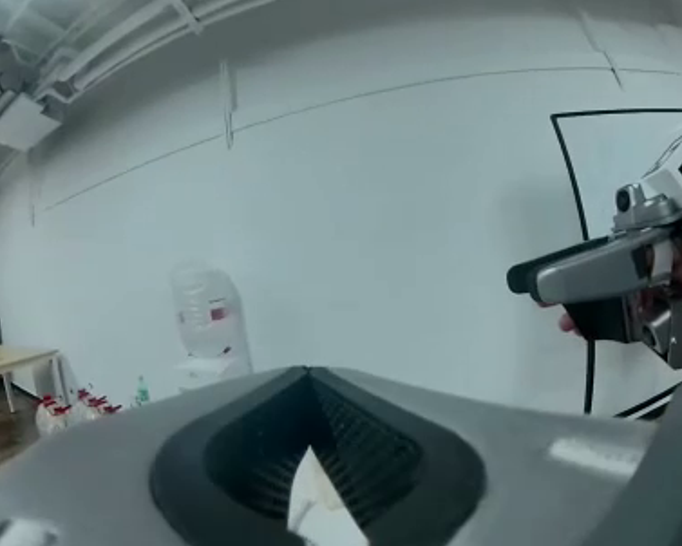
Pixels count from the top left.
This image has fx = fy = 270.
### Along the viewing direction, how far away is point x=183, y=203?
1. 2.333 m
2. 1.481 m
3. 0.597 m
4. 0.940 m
2.

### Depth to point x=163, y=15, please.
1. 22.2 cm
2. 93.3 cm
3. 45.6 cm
2.

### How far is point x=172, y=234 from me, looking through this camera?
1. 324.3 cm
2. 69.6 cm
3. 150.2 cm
3.

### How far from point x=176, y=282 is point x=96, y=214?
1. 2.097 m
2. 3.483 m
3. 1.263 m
3.

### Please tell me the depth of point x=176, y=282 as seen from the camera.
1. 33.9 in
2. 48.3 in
2.

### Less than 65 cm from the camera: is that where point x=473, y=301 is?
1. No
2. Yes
1.

